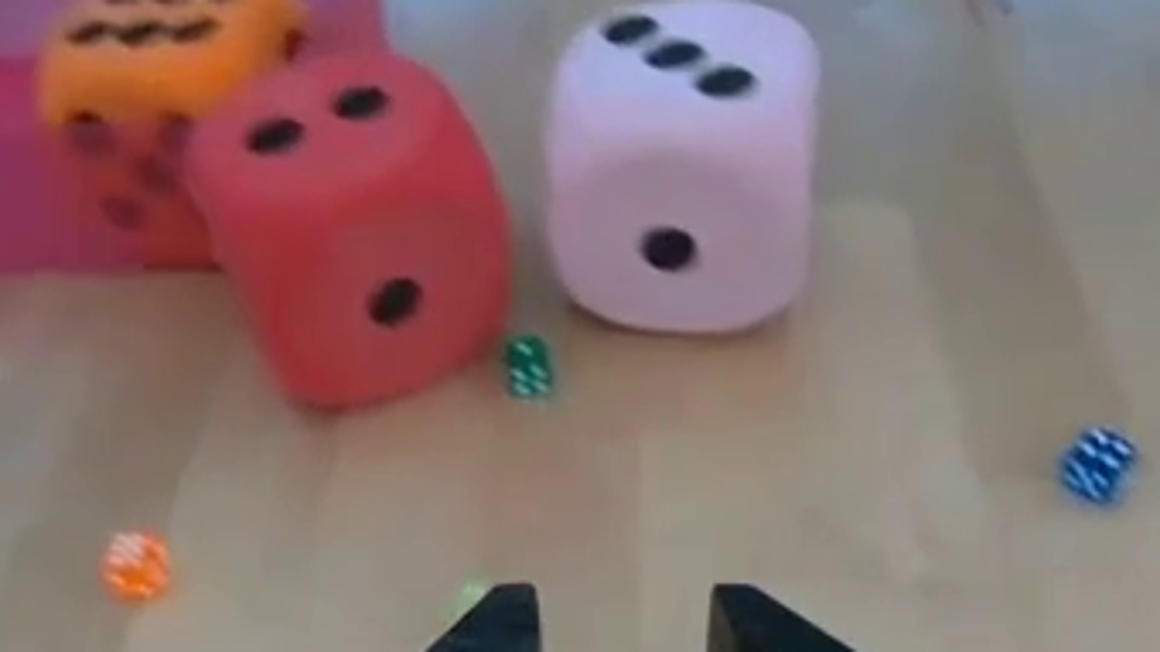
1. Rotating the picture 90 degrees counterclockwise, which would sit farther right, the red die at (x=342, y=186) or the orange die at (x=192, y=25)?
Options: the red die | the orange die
the red die
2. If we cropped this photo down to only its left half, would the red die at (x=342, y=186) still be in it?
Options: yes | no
yes
